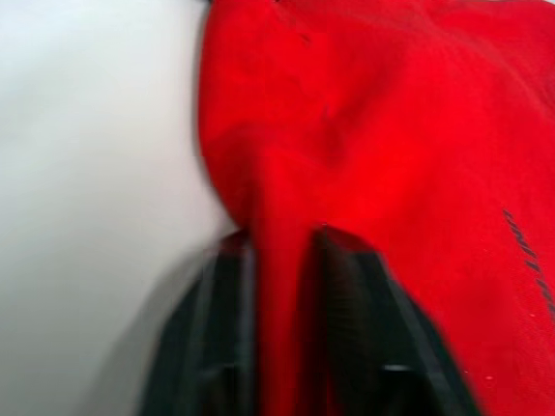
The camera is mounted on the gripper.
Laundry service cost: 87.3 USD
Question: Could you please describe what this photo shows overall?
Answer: This is a blurry close-up of bright red fabric with soft folds and a line of dark stitch-like marks on its right side. Two dark gripper fingers reach in from the bottom edge, one on each side of a fold in the cloth. The area to the left is plain and pale.

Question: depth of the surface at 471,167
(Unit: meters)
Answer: Approximately 0.135 m.

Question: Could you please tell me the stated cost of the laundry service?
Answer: 87.3 USD

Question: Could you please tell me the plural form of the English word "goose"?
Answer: Geese

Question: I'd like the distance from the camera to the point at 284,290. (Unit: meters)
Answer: 0.081 m.

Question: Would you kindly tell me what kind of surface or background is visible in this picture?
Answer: The background is a plain, smooth, whitish-grey surface.

